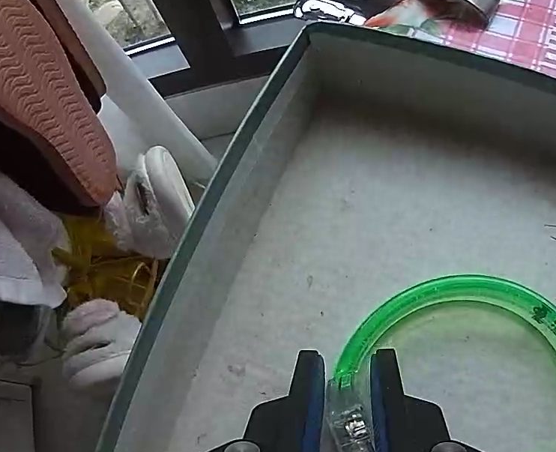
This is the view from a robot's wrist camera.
Is it the case that pixel (398, 396) lies farther from the camera than pixel (276, 206)? Return a boolean.
false
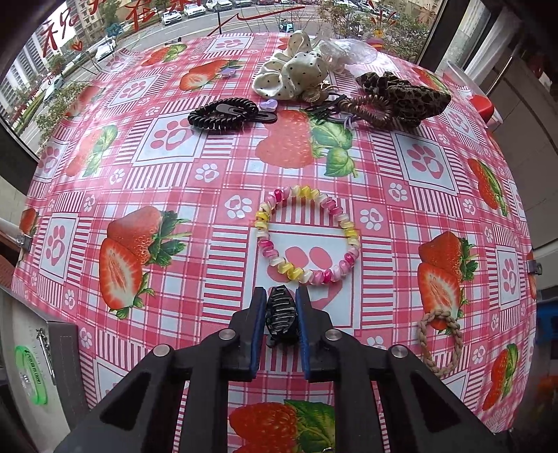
Is it the case that pixel (385, 256) lies farther from the camera than pixel (116, 117)? Return a boolean.
false
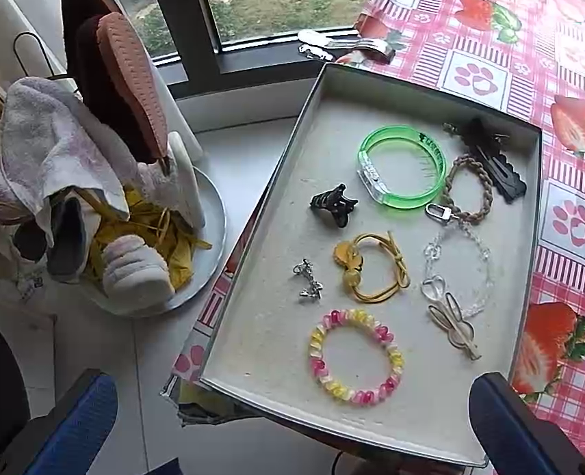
Is it the case that pixel (354, 84) lies farther from the camera than pixel (13, 150)? Return a boolean.
false
